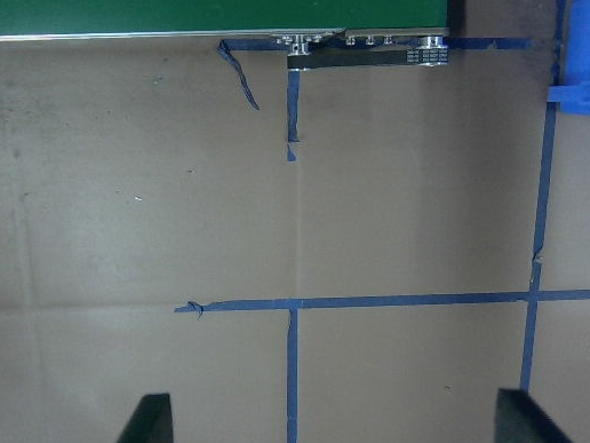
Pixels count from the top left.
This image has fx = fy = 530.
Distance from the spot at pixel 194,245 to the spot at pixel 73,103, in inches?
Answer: 6.5
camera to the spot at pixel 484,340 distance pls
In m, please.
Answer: 0.541
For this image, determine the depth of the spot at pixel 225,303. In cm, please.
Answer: 51.5
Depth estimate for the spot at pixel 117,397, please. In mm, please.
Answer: 529
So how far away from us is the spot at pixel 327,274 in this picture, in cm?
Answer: 51.5
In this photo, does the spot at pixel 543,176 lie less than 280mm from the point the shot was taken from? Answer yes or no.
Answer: No
